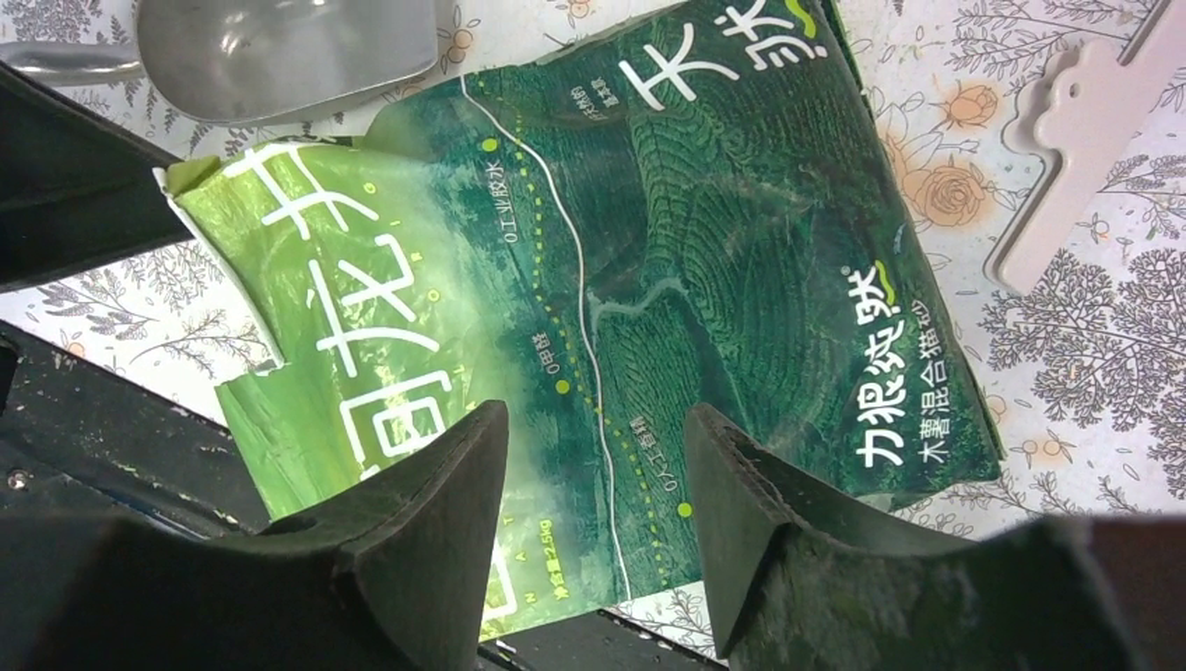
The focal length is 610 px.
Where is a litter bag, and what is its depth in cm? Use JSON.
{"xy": [599, 243], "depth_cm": 19.8}
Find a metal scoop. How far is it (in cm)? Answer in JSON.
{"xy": [253, 62], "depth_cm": 30.7}
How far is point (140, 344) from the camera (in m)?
0.322
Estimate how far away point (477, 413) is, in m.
0.135
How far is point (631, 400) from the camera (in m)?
0.205
